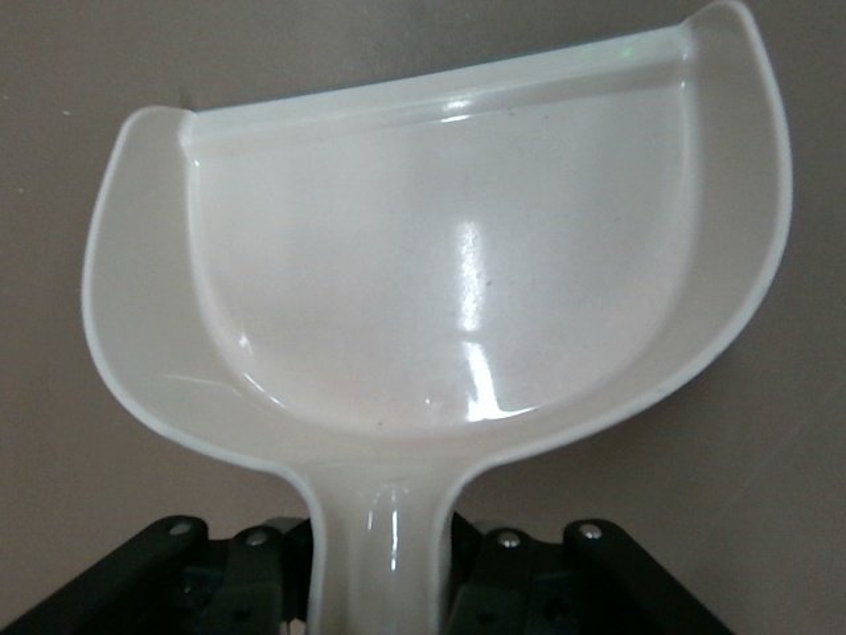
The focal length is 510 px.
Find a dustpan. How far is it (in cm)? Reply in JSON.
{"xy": [377, 294], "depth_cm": 18.5}
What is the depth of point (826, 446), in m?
0.21
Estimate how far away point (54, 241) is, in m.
0.25
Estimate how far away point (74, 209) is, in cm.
24.8
